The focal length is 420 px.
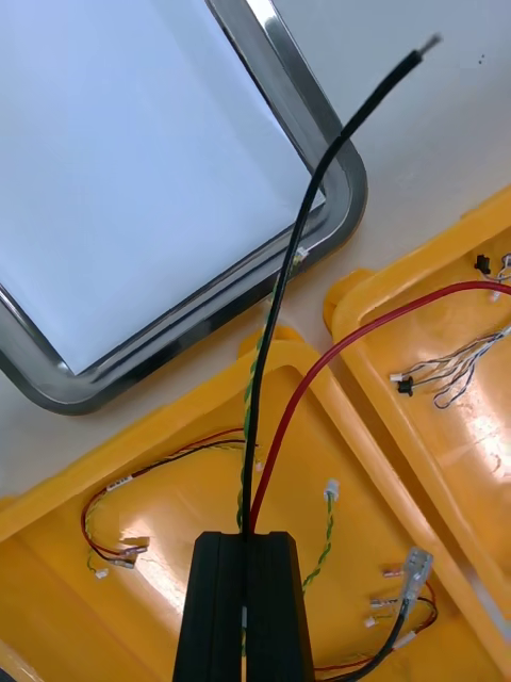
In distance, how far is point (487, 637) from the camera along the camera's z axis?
29.0 centimetres

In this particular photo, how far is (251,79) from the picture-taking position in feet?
0.82

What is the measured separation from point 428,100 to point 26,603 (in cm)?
45.1

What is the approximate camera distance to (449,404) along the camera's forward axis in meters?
0.31

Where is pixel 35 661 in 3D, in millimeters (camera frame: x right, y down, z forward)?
(-152, 232, 301)

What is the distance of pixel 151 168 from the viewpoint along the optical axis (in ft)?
0.86

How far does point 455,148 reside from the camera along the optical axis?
0.27 metres

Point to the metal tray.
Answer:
[330,160]

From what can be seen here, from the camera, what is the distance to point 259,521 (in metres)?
0.34

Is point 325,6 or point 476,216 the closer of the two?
point 476,216

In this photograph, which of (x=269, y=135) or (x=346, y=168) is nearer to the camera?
(x=346, y=168)

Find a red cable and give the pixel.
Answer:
[349, 340]

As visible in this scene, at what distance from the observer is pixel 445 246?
0.22m

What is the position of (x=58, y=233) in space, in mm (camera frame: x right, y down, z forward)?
(-123, -70, 273)

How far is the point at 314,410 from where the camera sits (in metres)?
0.31

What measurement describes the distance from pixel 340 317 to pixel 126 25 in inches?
8.24

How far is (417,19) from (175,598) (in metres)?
0.46

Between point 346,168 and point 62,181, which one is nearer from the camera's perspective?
point 346,168

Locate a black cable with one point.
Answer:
[302, 214]

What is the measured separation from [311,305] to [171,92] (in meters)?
0.16
